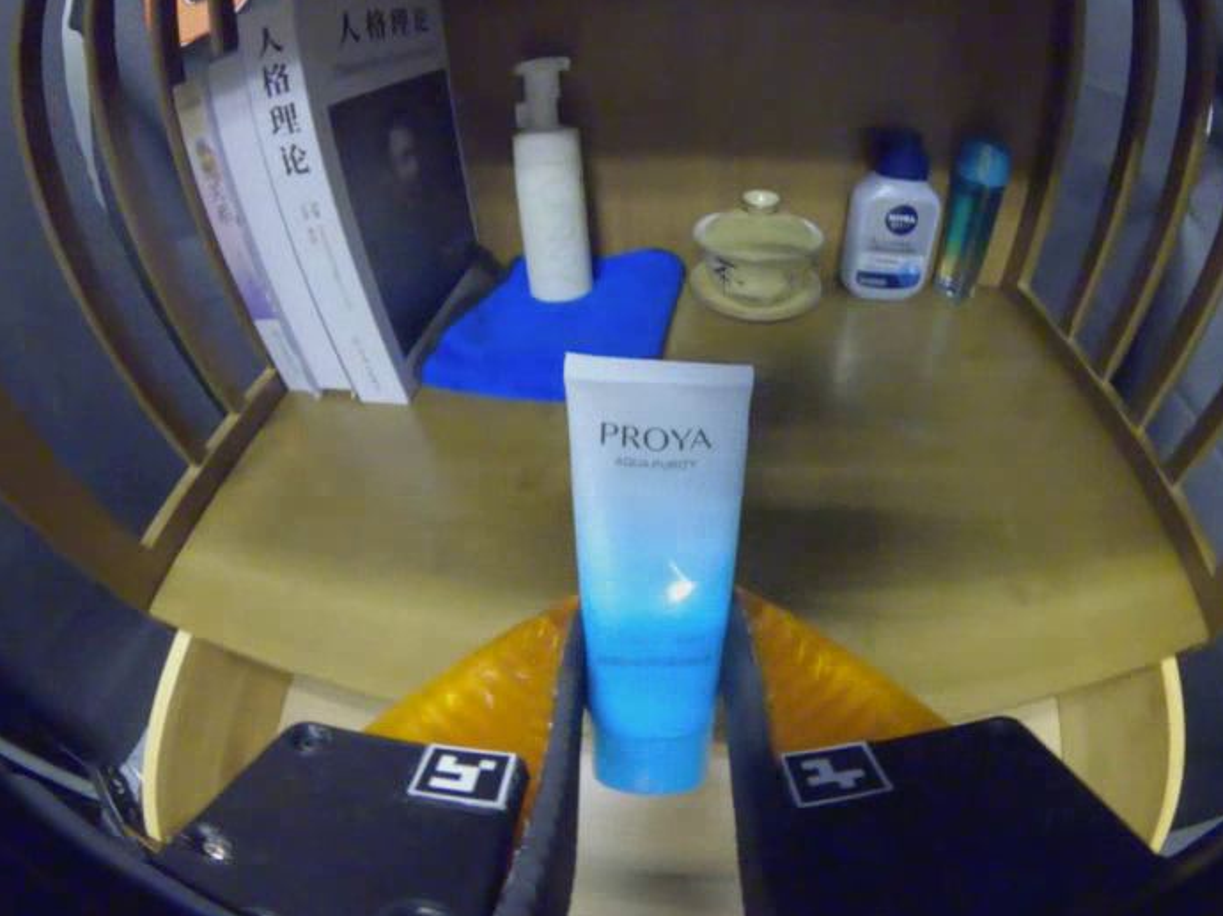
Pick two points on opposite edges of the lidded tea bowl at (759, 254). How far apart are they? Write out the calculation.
Physical size: about 7.4 cm
Edge pixels: (697, 256), (819, 256)
Size in pixels = 819 - 697 = 122 px
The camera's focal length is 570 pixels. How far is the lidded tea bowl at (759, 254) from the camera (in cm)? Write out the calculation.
Depth = focal length * physical size / size in pixels = 570 * 7.4 / 122 = 34.6 cm
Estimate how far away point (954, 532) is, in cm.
21.9
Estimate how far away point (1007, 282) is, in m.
0.382
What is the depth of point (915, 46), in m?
0.274
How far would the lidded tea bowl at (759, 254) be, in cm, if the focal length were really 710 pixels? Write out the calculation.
Depth = focal length * physical size / size in pixels = 710 * 7.4 / 122 = 43.1 cm
